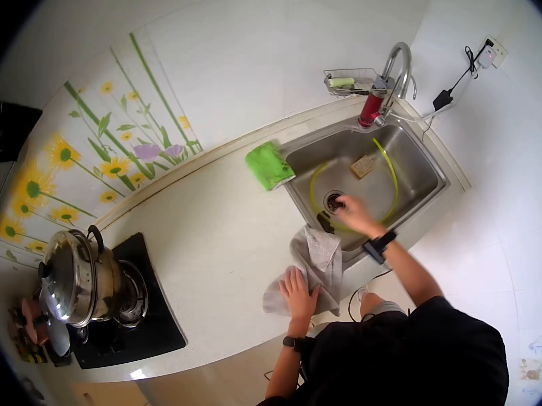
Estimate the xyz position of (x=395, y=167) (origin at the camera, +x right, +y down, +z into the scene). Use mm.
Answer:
(570, -169, 831)

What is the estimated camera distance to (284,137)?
2.310 feet

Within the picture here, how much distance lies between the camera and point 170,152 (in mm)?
563

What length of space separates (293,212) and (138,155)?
1.601ft

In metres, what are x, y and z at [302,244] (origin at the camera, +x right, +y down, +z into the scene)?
(0.085, 0.114, 0.562)

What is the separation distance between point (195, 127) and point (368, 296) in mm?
1138

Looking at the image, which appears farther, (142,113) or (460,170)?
(460,170)

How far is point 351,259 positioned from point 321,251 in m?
0.095

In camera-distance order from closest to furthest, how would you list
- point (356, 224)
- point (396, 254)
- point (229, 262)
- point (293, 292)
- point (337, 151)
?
1. point (396, 254)
2. point (356, 224)
3. point (293, 292)
4. point (229, 262)
5. point (337, 151)

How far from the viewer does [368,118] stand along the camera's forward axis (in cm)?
63.8

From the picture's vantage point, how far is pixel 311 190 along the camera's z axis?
0.849 meters

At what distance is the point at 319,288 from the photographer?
508mm

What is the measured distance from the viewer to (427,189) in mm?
734

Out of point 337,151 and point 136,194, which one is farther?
point 337,151

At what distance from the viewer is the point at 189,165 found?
64.5 cm

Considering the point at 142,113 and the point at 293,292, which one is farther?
the point at 293,292

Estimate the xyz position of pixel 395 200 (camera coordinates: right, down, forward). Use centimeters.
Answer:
(54.6, -1.2, 80.0)

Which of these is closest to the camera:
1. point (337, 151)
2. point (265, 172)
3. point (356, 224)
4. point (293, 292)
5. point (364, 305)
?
point (356, 224)

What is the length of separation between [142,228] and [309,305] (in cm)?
57.5

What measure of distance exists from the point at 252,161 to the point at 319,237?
314 mm

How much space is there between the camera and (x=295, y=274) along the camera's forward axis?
1.701ft

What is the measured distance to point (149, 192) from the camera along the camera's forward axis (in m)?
0.641

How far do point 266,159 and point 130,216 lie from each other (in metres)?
0.522
